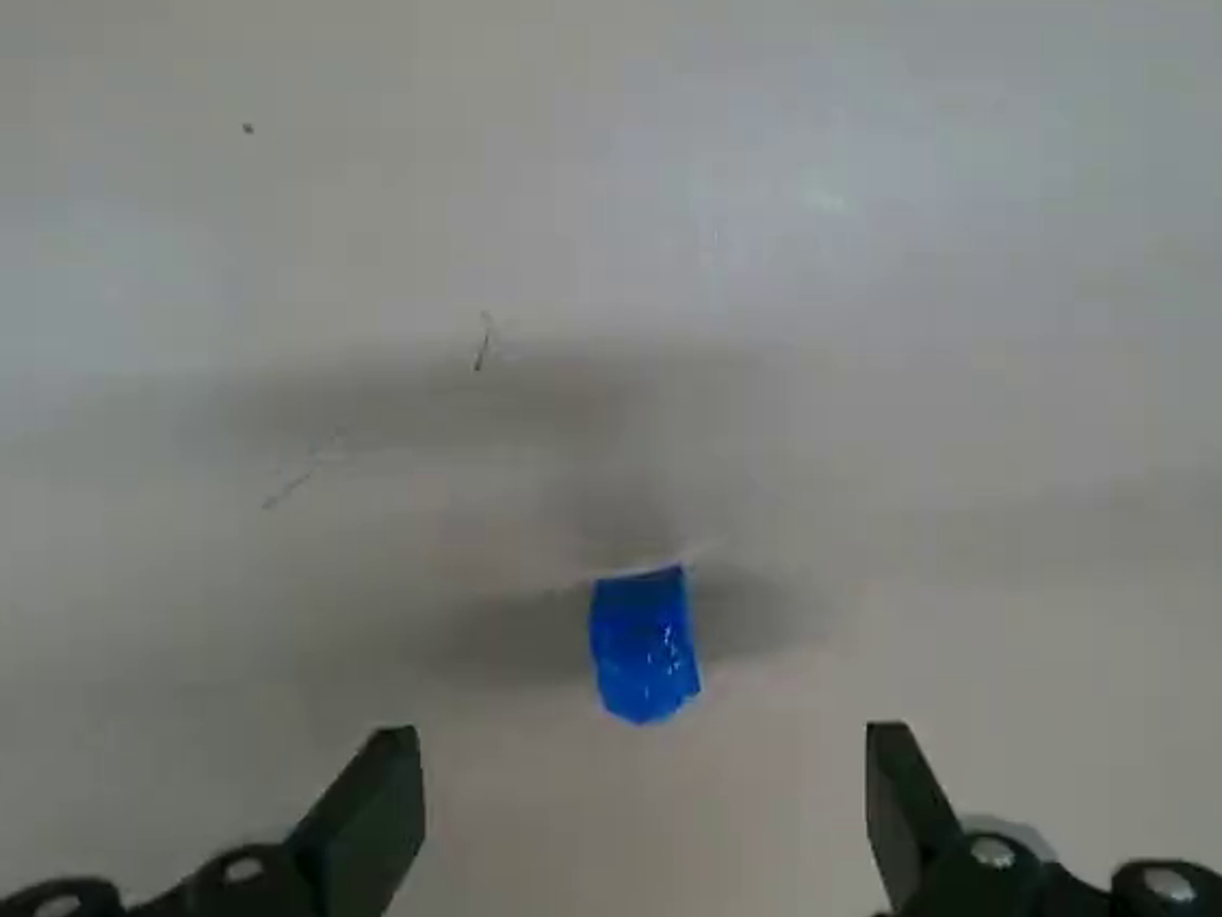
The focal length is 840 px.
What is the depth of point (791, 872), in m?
0.313
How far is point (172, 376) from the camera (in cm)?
27.0
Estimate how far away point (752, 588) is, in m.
0.292
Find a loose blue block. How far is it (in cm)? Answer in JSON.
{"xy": [642, 644], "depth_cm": 24.7}
